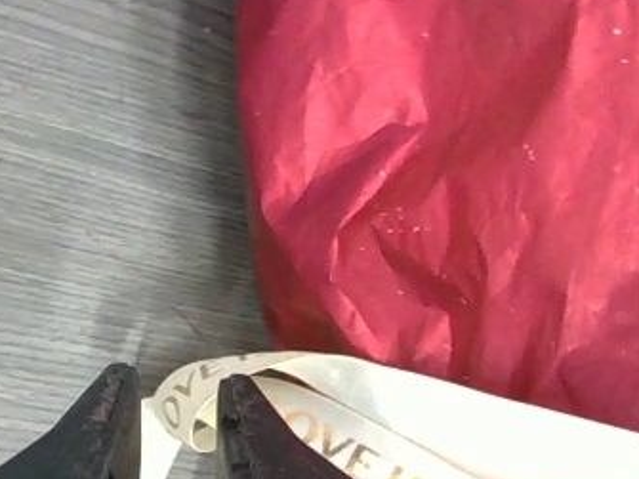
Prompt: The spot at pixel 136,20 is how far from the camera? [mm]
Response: Depth: 231 millimeters.

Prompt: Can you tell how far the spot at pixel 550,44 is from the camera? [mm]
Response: The depth is 245 millimeters.

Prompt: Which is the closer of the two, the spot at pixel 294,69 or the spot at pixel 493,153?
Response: Pretty sure it's the spot at pixel 294,69.

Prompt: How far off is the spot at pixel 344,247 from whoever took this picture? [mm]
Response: About 212 millimeters from the camera.

